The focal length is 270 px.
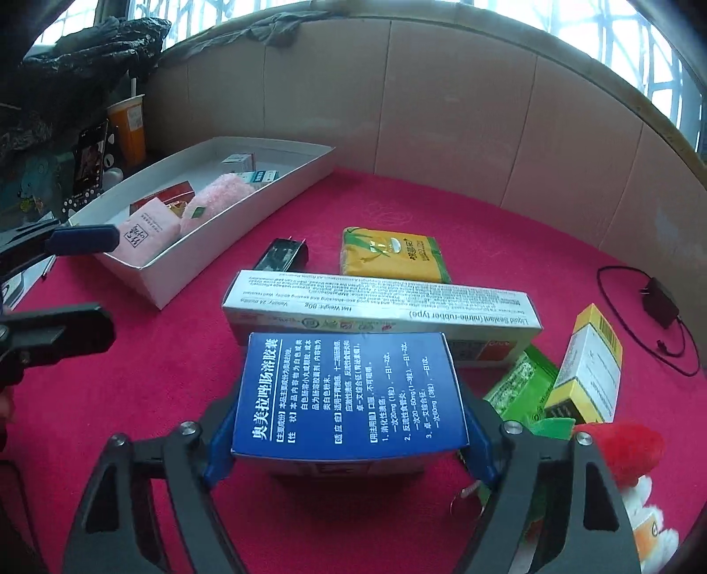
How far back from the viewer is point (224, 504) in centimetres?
9.2

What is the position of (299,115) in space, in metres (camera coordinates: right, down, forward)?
(-0.079, -0.289, 0.350)

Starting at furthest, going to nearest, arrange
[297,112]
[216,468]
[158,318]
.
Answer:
[297,112] → [158,318] → [216,468]

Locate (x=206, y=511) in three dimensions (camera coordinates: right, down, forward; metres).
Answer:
(-0.033, 0.049, 0.042)

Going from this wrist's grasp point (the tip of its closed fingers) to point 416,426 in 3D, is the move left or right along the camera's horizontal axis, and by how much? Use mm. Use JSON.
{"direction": "right", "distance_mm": 20}

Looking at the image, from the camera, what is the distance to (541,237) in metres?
0.294

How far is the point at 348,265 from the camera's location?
0.176 meters

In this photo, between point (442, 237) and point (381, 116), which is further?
point (381, 116)

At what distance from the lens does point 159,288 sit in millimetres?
163

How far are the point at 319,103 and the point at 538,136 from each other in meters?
0.320

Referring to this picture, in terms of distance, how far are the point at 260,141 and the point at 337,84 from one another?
0.155 m

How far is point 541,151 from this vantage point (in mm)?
265

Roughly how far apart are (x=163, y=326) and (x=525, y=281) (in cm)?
31.2

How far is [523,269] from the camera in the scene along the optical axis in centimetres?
23.8

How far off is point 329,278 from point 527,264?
22.7 centimetres

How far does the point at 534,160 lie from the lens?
278 mm

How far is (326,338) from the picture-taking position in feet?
0.333

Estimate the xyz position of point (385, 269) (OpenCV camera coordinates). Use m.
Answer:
(0.023, -0.020, 0.175)

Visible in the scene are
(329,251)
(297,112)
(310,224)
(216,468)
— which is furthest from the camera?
(297,112)

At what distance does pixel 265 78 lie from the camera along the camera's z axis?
314mm

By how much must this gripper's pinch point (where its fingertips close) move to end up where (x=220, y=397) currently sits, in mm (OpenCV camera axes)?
(-74, 18, 5)

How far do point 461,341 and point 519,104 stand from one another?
0.339 meters

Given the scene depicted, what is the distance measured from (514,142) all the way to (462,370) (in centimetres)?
32.4

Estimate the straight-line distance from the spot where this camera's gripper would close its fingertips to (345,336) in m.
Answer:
0.035

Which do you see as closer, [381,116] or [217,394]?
[217,394]

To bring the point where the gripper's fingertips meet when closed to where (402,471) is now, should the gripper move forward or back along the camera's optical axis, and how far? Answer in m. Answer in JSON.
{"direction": "back", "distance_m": 0.029}

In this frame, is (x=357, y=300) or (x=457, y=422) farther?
(x=357, y=300)
